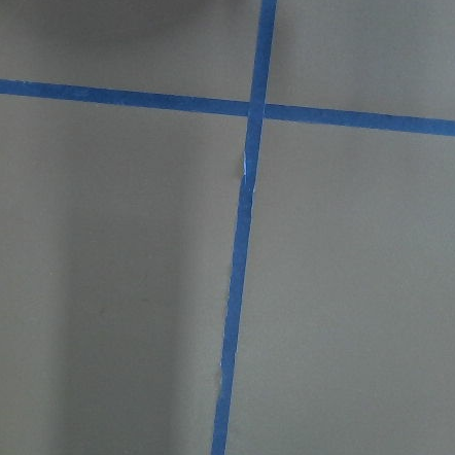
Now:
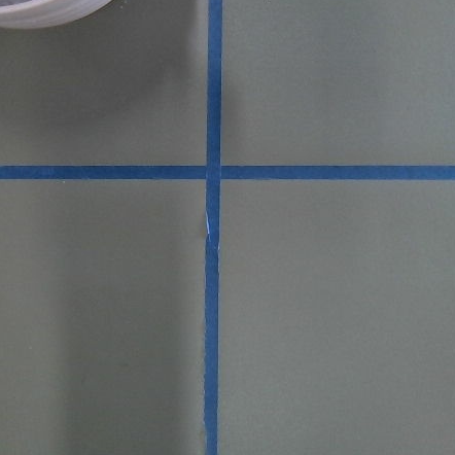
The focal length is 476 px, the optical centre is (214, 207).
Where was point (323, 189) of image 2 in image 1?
[371, 139]
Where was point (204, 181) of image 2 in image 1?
[245, 119]
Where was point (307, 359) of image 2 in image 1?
[332, 312]
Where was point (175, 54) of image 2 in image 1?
out of view
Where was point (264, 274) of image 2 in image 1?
[298, 222]
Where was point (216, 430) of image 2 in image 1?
[233, 373]
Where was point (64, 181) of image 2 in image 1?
[97, 105]
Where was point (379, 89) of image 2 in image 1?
[446, 35]
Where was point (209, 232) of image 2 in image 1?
[245, 173]
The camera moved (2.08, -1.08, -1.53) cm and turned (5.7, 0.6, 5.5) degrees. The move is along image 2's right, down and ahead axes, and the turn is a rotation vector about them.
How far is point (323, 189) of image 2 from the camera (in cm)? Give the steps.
In image 1: (371, 139)
Lens distortion: small
With the camera's turn undone = (371, 139) rotated by (-5.7, -0.6, -5.5) degrees = (359, 173)
Shift in x = 359 - 323 = 36 px
Pixels from centre = 359 - 214 = 145 px
Depth = (focal length * move right - pixels from centre * move ahead) / shift = (476 * 2.08 - 145 * (-1.53)) / 36 = (990.08 - (-221.85)) / 36 = 1211.93 / 36 = 33.7 cm
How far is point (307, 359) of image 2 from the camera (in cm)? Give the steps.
In image 1: (332, 312)
Lens distortion: small
With the camera's turn undone = (332, 312) rotated by (-5.7, -0.6, -5.5) degrees = (342, 351)
Shift in x = 342 - 307 = 35 px
Pixels from centre = 342 - 214 = 128 px
Depth = (focal length * move right - pixels from centre * move ahead) / shift = (476 * 2.08 - 128 * (-1.53)) / 35 = (990.08 - (-195.84)) / 35 = 1185.92 / 35 = 33.9 cm
